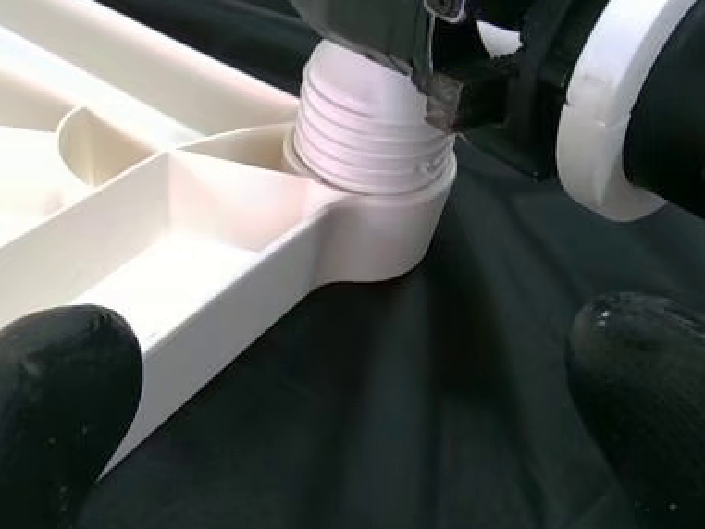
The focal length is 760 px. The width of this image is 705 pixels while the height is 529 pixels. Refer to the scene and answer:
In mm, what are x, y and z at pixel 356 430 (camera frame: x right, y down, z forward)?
(1, 48, 219)

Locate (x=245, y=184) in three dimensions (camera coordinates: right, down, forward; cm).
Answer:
(-3.5, -2.6, 24.1)

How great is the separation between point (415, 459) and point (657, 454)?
5.45 inches

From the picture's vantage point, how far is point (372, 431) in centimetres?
21.9

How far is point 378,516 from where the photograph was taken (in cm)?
19.9

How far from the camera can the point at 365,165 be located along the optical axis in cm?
23.7

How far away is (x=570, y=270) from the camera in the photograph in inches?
11.48

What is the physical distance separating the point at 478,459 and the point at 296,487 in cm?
5.4

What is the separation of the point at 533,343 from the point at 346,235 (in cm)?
7.3

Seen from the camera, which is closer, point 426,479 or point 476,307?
point 426,479

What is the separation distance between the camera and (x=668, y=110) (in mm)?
136

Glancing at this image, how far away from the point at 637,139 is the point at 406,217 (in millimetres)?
115

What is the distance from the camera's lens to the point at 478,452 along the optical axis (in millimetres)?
220

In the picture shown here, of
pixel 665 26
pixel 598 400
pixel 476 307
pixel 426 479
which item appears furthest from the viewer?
pixel 476 307

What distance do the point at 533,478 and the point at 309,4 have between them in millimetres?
144

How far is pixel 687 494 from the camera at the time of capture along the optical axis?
0.252ft

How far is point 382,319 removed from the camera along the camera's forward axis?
0.256 m

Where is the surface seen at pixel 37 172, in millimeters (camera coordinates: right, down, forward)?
(-96, -28, 224)

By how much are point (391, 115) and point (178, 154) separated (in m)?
0.067

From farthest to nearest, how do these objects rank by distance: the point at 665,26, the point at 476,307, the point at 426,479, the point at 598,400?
the point at 476,307 → the point at 426,479 → the point at 665,26 → the point at 598,400

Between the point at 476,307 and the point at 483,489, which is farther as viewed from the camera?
the point at 476,307

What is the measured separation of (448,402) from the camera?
23.3cm
